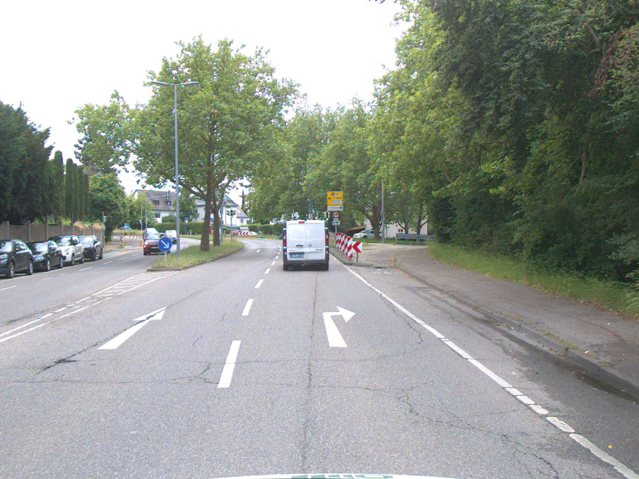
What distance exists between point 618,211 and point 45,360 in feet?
37.8

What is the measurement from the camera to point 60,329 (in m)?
10.7

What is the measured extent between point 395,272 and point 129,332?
51.7 feet

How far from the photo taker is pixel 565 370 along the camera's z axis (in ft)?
25.2

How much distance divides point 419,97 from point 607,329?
535 inches

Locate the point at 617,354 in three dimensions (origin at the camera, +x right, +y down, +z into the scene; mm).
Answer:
(3679, 1359, 8044)

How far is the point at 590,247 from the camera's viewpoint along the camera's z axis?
18.0 meters

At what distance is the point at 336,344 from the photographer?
900 cm

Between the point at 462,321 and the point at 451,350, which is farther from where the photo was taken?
the point at 462,321

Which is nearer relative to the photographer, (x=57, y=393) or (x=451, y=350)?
(x=57, y=393)

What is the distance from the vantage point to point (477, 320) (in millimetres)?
11775

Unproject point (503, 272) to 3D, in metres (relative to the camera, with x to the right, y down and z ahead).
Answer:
(5.41, 0.94, 19.10)

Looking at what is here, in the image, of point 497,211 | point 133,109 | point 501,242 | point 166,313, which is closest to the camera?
point 166,313

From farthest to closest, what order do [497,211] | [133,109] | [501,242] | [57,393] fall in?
[133,109] > [497,211] > [501,242] > [57,393]

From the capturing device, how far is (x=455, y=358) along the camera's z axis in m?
8.22

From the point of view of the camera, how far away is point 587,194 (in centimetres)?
2131

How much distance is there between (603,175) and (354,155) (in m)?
61.6

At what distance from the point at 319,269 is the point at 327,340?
652 inches

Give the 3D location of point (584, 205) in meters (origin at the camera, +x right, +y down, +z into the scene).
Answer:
(8.30, -1.01, 20.34)

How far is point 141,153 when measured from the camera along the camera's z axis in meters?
37.0

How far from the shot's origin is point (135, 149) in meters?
38.4

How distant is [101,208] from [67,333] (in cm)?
6437

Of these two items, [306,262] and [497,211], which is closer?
[306,262]
